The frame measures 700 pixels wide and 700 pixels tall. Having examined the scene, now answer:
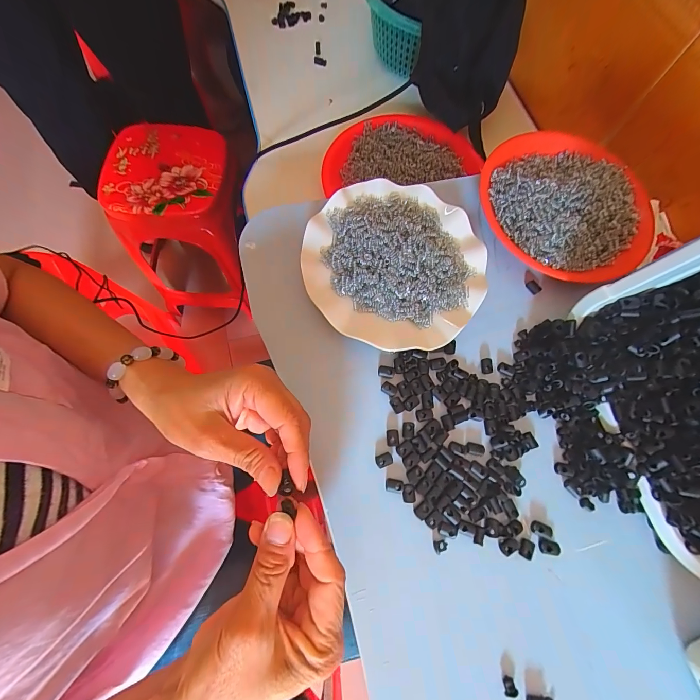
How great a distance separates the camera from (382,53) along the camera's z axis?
0.502 meters

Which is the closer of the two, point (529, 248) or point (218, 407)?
point (218, 407)

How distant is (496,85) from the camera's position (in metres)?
0.425

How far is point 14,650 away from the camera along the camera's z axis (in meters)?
0.163

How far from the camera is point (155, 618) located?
0.297 metres

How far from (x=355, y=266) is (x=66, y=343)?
26.1 centimetres

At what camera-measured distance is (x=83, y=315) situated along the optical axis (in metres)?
0.276

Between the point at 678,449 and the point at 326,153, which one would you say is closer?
the point at 678,449

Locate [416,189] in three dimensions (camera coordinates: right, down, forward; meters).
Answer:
(0.071, -0.172, 0.344)

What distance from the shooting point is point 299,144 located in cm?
42.2

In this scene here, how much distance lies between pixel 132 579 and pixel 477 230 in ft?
1.490

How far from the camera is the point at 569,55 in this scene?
0.437 metres

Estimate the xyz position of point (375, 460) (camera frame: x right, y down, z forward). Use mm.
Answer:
(23, 100, 289)

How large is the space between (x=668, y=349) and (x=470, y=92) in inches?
15.49

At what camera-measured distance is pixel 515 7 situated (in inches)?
15.40

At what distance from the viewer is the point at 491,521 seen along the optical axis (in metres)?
0.277

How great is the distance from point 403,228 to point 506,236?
117mm

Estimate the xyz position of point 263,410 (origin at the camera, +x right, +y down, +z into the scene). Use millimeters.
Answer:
(-57, 40, 210)

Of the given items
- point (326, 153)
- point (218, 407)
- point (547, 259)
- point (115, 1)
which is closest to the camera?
point (218, 407)

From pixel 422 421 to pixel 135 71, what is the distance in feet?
4.111

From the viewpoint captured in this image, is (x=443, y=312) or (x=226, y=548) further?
(x=226, y=548)

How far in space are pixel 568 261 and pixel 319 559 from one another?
14.13 inches

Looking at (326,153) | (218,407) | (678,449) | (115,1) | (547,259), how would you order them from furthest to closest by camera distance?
(115,1) → (326,153) → (547,259) → (678,449) → (218,407)
